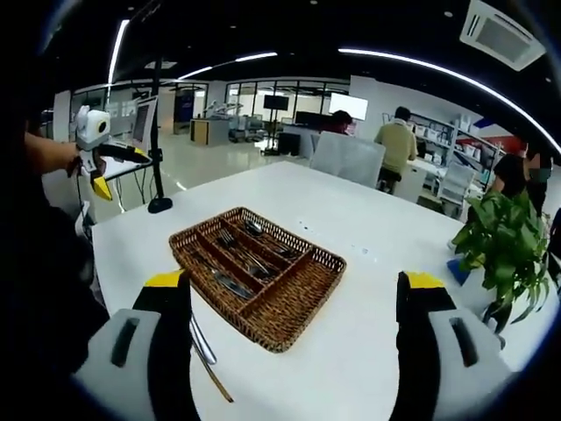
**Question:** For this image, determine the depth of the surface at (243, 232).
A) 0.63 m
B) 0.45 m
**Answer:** B)

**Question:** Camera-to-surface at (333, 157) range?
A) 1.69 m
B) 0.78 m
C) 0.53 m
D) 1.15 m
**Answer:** D)

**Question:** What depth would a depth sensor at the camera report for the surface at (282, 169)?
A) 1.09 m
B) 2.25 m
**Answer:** A)

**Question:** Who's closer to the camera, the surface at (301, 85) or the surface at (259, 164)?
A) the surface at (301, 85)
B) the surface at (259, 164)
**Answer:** B)

